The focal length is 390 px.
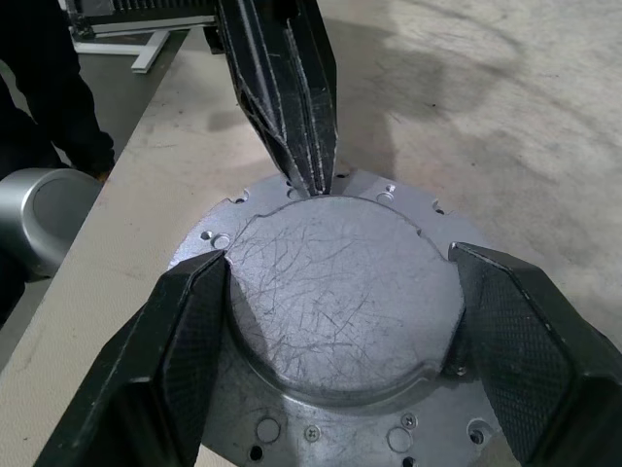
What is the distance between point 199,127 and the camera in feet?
0.598

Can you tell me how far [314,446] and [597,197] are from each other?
152mm

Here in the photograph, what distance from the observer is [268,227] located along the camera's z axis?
102mm

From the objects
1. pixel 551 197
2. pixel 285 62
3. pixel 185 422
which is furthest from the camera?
pixel 551 197

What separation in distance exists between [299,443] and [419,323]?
0.036 metres

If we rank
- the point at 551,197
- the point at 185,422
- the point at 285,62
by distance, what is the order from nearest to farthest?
the point at 185,422 < the point at 285,62 < the point at 551,197

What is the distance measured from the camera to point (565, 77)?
202 mm

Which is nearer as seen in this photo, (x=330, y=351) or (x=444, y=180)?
(x=330, y=351)

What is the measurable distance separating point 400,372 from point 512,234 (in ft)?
0.308

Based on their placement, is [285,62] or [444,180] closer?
[285,62]

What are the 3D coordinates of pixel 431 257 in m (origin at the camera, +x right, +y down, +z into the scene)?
(0.031, 0.006, 0.097)

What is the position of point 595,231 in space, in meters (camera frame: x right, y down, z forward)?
(0.110, -0.001, 0.147)

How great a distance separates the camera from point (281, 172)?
12.1 cm

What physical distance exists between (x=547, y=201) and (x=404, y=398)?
0.384ft

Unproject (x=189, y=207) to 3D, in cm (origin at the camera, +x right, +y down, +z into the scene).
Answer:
(-4.7, -1.1, 15.5)

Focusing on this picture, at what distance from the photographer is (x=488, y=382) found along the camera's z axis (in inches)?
3.12

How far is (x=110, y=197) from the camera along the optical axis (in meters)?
0.157

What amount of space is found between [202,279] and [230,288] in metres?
0.014

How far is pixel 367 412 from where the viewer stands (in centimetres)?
8.0

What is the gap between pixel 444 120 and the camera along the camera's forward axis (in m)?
0.185

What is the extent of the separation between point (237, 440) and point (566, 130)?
7.50 inches

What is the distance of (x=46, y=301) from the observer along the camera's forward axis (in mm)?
132

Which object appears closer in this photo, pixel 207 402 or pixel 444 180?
pixel 207 402
